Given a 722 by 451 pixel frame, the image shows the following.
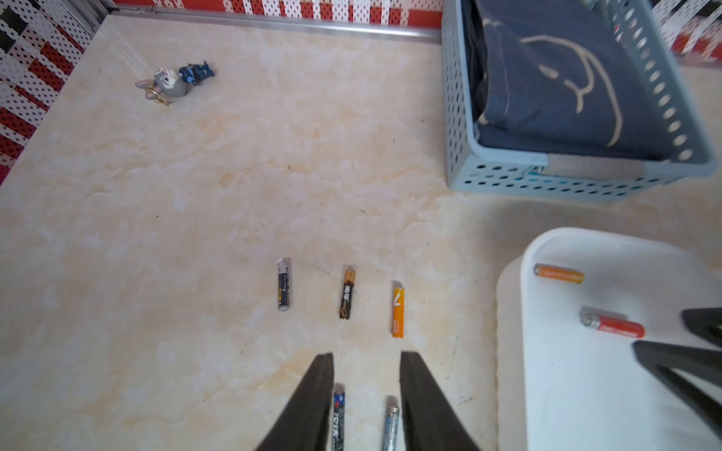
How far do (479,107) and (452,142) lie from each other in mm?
53

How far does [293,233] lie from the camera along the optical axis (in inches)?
10.70

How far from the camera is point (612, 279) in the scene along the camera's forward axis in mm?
255

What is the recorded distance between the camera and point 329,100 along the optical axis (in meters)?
0.333

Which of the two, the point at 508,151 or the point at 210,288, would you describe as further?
the point at 210,288

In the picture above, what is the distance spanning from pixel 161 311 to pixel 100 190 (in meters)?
0.157

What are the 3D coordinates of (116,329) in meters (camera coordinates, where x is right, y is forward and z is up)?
(-0.233, 0.238, -0.094)

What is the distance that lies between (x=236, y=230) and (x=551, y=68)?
33.3 cm

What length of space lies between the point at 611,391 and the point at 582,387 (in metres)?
0.026

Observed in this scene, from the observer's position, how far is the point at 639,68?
0.277m

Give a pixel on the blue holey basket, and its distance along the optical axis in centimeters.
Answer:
[546,181], 25.4 centimeters

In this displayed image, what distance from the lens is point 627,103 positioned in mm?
224

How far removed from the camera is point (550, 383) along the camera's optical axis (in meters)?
0.228

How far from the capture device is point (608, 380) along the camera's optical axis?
22.9cm

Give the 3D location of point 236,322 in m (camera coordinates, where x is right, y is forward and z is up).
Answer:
(-0.123, 0.242, -0.089)

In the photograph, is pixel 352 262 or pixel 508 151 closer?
pixel 508 151

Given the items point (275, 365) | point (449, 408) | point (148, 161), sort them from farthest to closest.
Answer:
1. point (148, 161)
2. point (275, 365)
3. point (449, 408)

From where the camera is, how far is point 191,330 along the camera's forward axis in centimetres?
23.9
